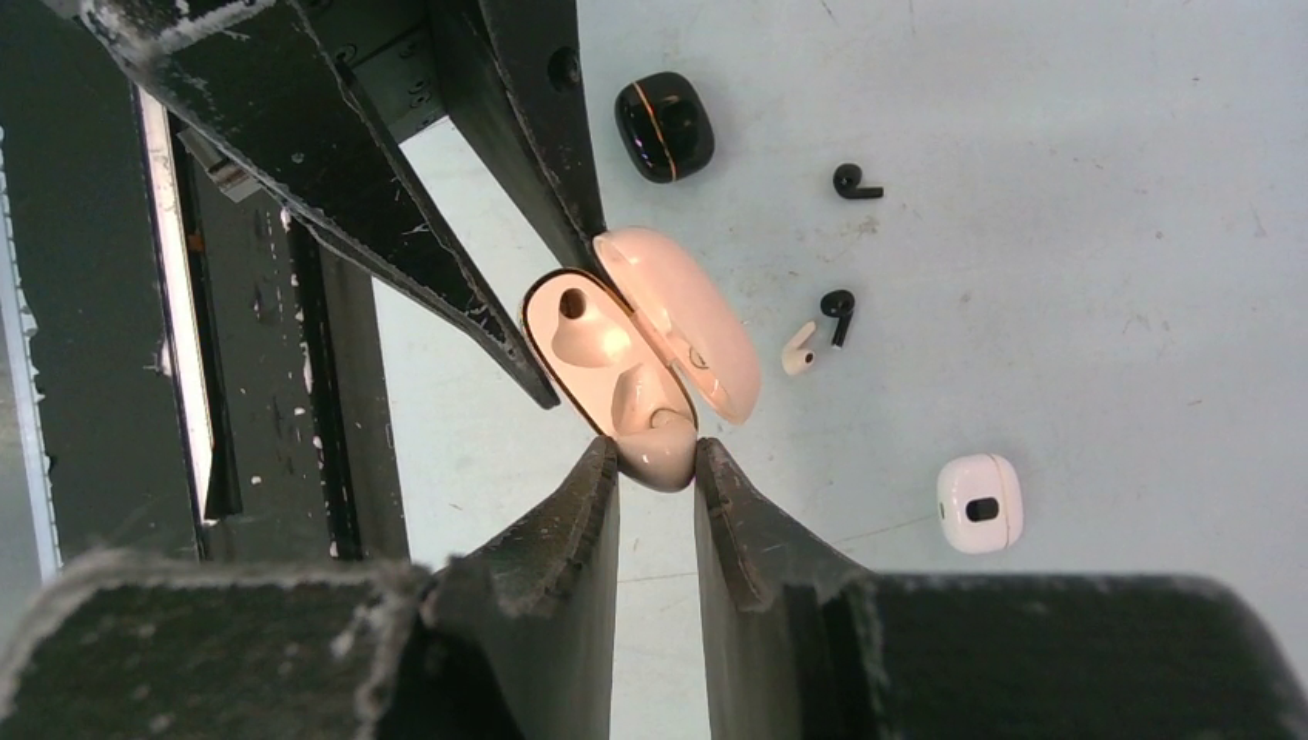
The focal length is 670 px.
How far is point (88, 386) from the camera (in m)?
0.309
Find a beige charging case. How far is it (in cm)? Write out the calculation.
Position in the image: (611, 339)
Opposite edges: (578, 409), (723, 299)
Span in pixels = sqrt((723 - 578)^2 + (409 - 299)^2) = 182 px
True span ≈ 4.1 cm
Depth = focal length * true span / span in pixels = 670 * 4.1 / 182 = 15.1 cm
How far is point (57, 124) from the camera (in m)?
0.308
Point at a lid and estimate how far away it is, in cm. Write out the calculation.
Position in the image: (701, 343)
Opposite edges: (619, 229), (753, 408)
Span in pixels = sqrt((753 - 619)^2 + (408 - 229)^2) = 224 px
True span ≈ 4.9 cm
Depth = focal length * true span / span in pixels = 670 * 4.9 / 224 = 14.7 cm
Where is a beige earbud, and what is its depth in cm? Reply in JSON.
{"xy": [796, 355], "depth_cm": 35.5}
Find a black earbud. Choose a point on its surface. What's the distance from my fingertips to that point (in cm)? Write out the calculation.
Where the fingertips would meet: pixel (656, 450), depth ≈ 14.9 cm
Black earbud: pixel (838, 301), depth ≈ 35.9 cm
Ahead = object depth - fingertip depth = 35.9 - 14.9 = 21.0 cm
Right of the fingertips ≈ 9.7 cm
Down from the fingertips ≈ -5.5 cm
Straight-line distance = sqrt(ahead^2 + right^2 + down^2) = sqrt(21.0^2 + 9.7^2 + (-5.5)^2) = 23.8 cm
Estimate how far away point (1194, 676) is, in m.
0.031
